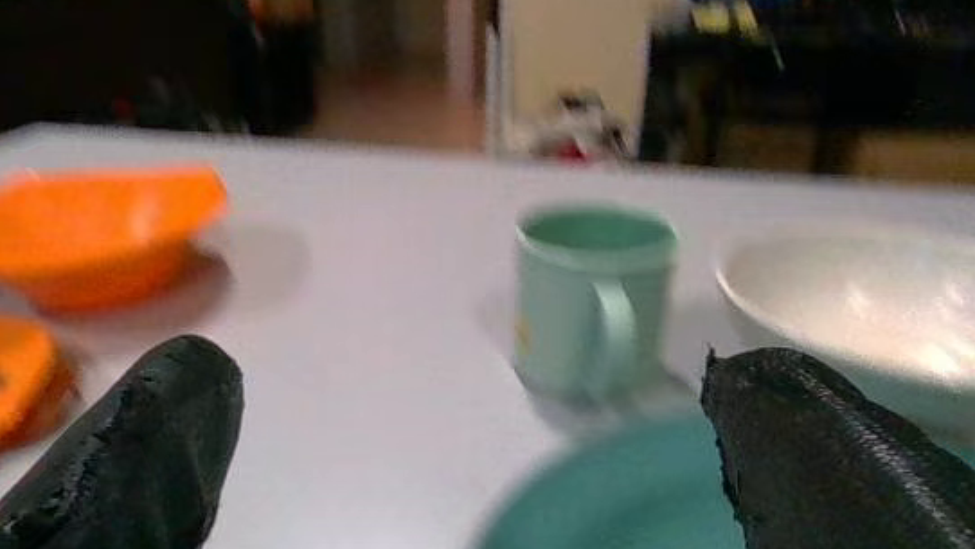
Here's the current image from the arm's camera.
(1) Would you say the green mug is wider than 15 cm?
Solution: Nope.
